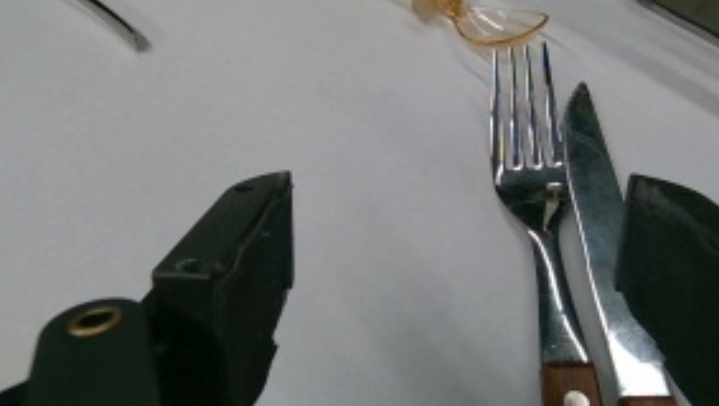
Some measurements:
> Does the camera see the spot at pixel (36, 227) from a shorter distance than the fork at (529, 178)?
nope
> Compare the depth of the spot at pixel (181, 183) and the knife at (600, 206); which is closer to the camera?
knife at (600, 206)
> Looking at this photo, what's the depth of the spot at pixel (489, 214) in inches? Just the number.
6.6
